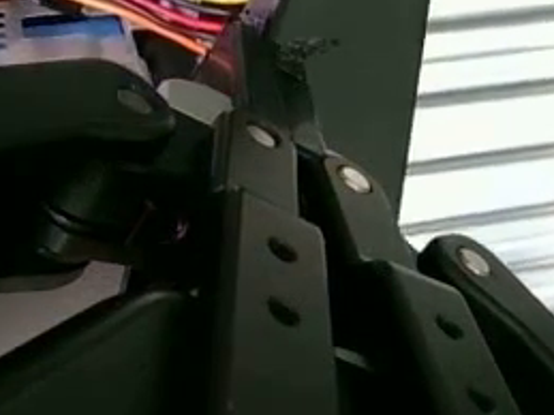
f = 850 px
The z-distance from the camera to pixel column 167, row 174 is 112 millimetres.
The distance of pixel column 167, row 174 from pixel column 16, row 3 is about 141 millimetres.
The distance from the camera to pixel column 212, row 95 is 137 millimetres.
